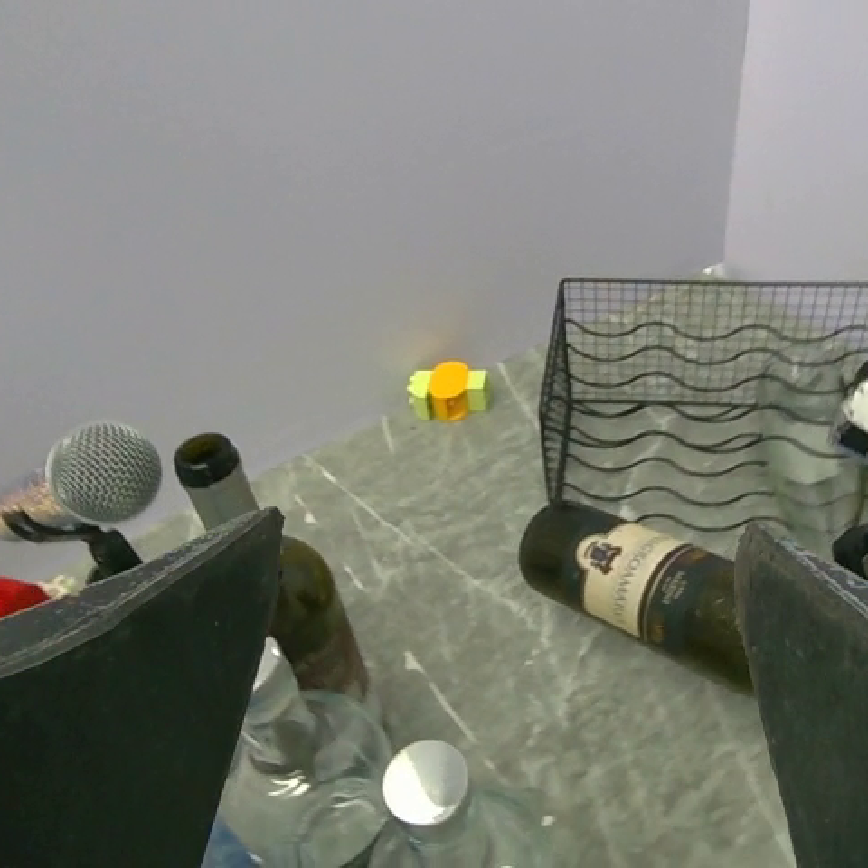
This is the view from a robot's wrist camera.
- If I put my fingers on the right side of the bottle at (x=612, y=568), from the camera's view, are they between the bottle at (x=612, y=568) and the silver cap at (x=425, y=785)?
- no
- To tap the bottle at (x=612, y=568) on the edge nearest to the gripper, which edge should the gripper aim for, right or left as seen by the camera?
- left
- Would a stick that only spans the distance from the camera to the bottle at (x=612, y=568) be long enough to touch the silver cap at (x=425, y=785) from the camera?
- yes
- Compared with the bottle at (x=612, y=568), does the silver cap at (x=425, y=785) have more room between it and the photo's bottom edge?
- no
- If the robot collected items in top-down order as shown in the photo, which of the bottle at (x=612, y=568) or the silver cap at (x=425, y=785) would be collected later?
- the silver cap
